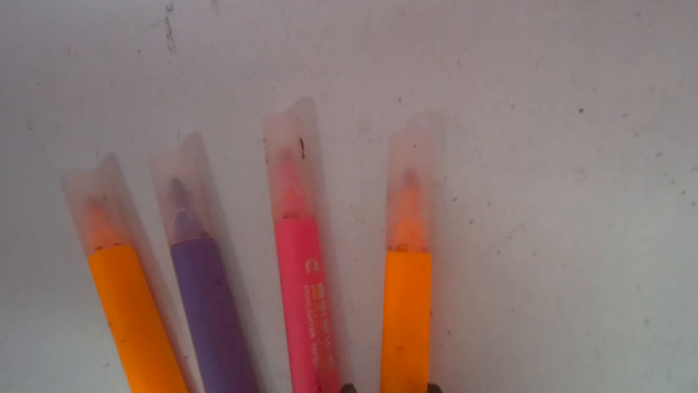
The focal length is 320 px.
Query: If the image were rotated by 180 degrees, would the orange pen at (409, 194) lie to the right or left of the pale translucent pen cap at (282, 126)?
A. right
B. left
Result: B.
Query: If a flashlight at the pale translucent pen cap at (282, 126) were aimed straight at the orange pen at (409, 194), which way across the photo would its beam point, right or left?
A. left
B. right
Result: B.
